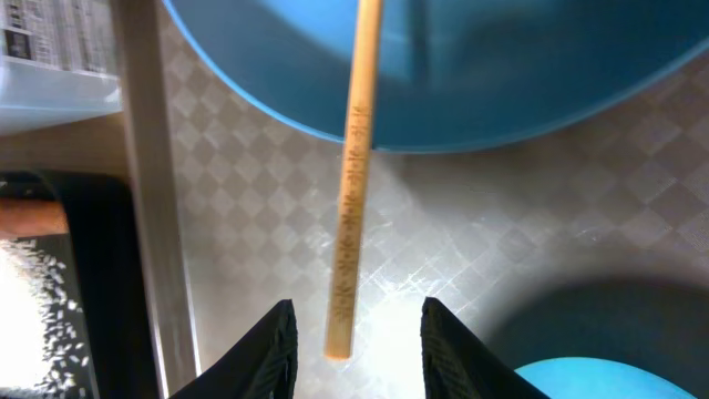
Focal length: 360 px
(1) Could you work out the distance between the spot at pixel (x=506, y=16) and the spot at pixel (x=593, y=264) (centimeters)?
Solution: 10.1 centimeters.
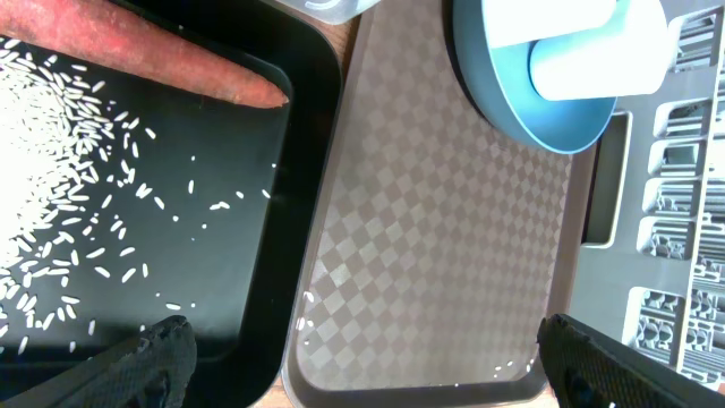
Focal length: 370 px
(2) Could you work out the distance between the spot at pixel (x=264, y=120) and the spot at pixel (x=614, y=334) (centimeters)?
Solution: 37.9 centimeters.
